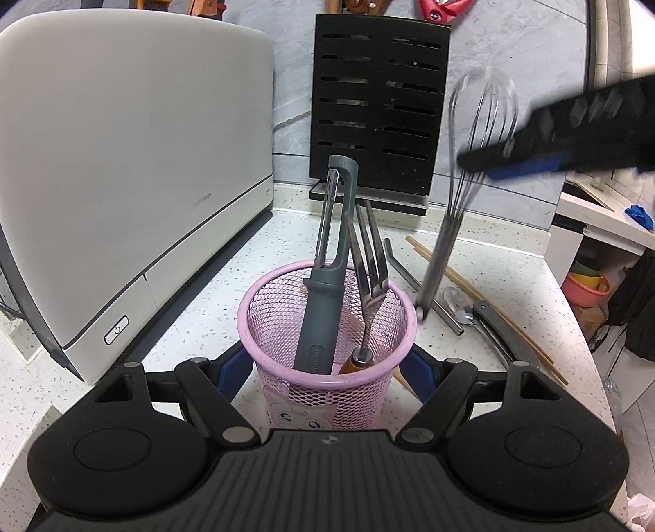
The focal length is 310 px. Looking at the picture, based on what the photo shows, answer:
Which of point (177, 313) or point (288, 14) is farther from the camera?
point (288, 14)

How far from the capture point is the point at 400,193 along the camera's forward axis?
0.396 metres

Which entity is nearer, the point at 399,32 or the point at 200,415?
the point at 200,415

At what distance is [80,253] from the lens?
150 mm

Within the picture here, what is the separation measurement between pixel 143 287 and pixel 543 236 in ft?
1.690

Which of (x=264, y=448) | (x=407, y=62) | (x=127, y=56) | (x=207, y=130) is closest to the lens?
(x=264, y=448)

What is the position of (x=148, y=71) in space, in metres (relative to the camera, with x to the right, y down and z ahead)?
(-0.132, -0.147, 0.158)

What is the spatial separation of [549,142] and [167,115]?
25.3cm

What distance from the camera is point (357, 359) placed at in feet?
0.490

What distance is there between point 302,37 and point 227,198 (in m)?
0.250

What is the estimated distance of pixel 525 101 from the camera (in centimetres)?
30.1

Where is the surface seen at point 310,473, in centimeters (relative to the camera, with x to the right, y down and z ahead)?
(-0.3, 3.8, 4.9)

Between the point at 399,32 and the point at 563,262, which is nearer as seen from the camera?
the point at 399,32

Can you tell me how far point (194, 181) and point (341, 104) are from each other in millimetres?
197

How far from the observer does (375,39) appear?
0.900 ft

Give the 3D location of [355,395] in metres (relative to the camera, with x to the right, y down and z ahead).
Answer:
(0.010, 0.047, 0.113)

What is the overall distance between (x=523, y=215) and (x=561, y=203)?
57.0 cm

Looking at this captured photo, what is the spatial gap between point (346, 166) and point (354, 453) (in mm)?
136

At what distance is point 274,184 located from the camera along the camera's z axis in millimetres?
460

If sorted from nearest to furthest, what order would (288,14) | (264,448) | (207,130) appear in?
(264,448) → (207,130) → (288,14)

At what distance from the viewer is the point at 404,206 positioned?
15.00 inches

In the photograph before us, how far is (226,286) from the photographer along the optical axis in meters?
0.312

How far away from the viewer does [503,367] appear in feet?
0.766
